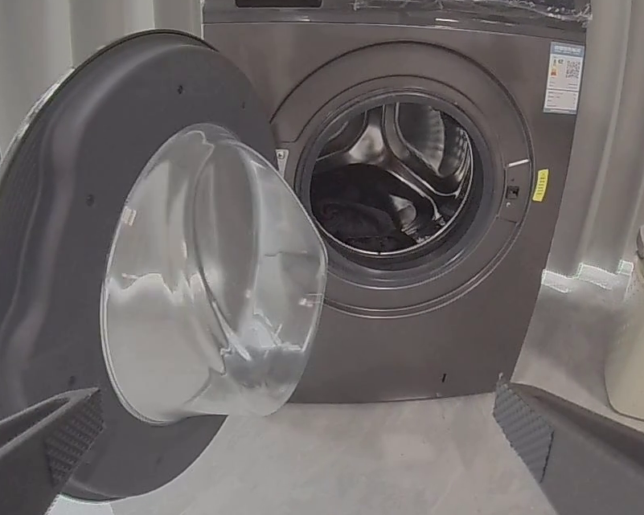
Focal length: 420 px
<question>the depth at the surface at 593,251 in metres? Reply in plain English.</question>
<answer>The distance from the camera to the surface at 593,251 is 1.264 m.</answer>
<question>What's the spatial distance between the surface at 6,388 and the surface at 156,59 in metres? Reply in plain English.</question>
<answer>The 3D distance between the surface at 6,388 and the surface at 156,59 comes to 0.247 m.</answer>
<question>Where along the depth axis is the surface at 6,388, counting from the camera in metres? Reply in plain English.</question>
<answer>The camera is separated from the surface at 6,388 by 0.208 m.</answer>
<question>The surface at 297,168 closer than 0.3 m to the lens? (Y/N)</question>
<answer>N</answer>
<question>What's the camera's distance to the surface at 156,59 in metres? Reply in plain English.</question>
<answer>From the lens, the surface at 156,59 is about 0.273 m away.</answer>
